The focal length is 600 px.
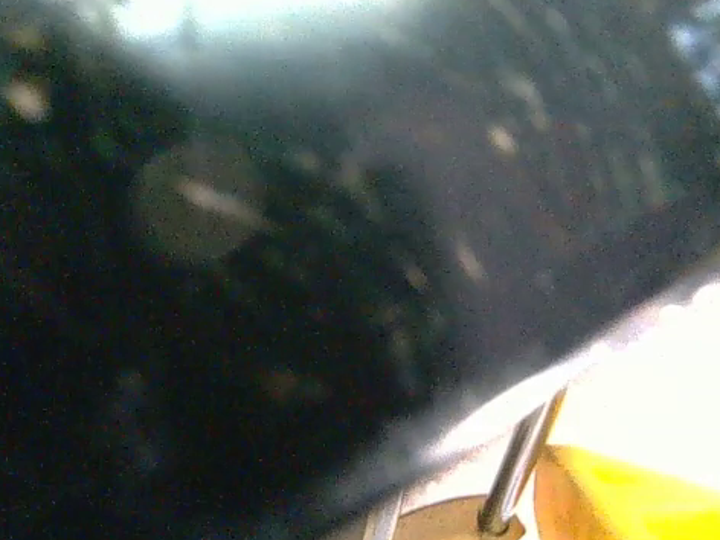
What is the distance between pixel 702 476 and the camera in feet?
0.497

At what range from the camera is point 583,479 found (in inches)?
3.05

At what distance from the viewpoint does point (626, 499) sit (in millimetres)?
73

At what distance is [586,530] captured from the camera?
0.239 feet
